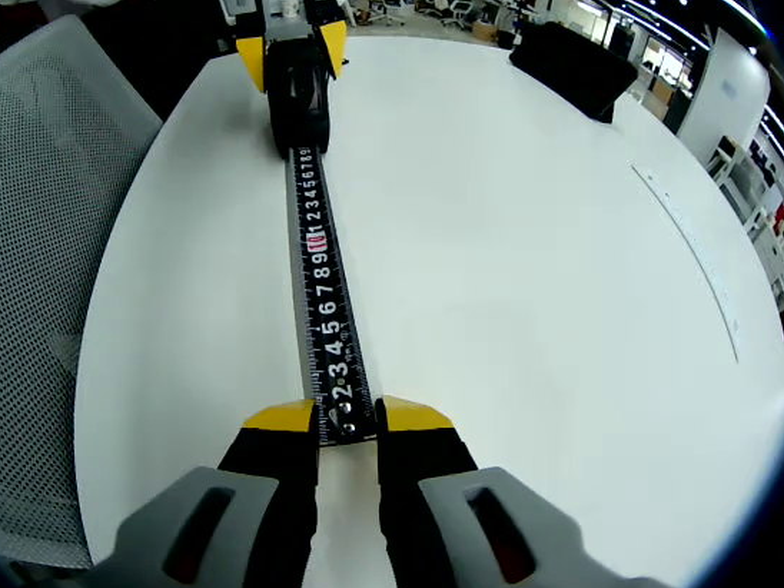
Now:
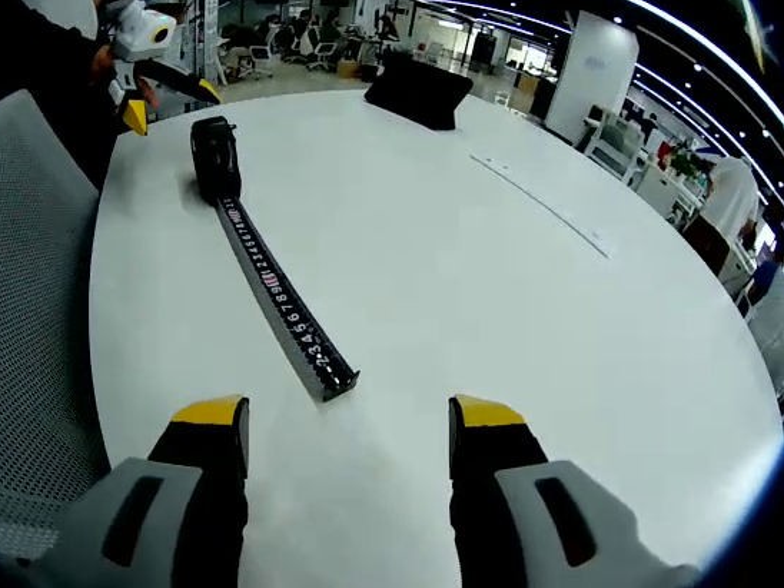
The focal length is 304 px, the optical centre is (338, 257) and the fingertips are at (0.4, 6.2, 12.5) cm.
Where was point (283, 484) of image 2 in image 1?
out of view
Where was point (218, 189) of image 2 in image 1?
[295, 137]
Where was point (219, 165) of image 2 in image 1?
[296, 99]
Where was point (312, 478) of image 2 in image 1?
out of view
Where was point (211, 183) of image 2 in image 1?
[286, 128]
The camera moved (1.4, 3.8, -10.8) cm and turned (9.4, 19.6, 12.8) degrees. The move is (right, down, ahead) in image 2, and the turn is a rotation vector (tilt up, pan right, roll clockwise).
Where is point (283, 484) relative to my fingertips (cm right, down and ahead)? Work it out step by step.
Same point in image 1: out of view, so can't triangulate
Estimated depth ≈ 13.4 cm
Right of the camera ≈ -3.1 cm
Down from the camera ≈ 12.7 cm
Offset = (right, down, depth) − fingertips = (-3.1, 12.7, 13.4) − (0.4, 6.2, 12.5) = (-3.5, 6.5, 0.9) cm
Between the fingers? no
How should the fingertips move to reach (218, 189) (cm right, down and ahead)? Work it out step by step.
Same point in image 1: (295, 137)
Lens distortion: too large to triangulate
Estimated depth ≈ 30.1 cm
Right of the camera ≈ -12.9 cm
Down from the camera ≈ -7.3 cm
Offset = (right, down, depth) − fingertips = (-12.9, -7.3, 30.1) − (0.4, 6.2, 12.5) = (-13.3, -13.5, 17.6) cm
Between the fingers? no
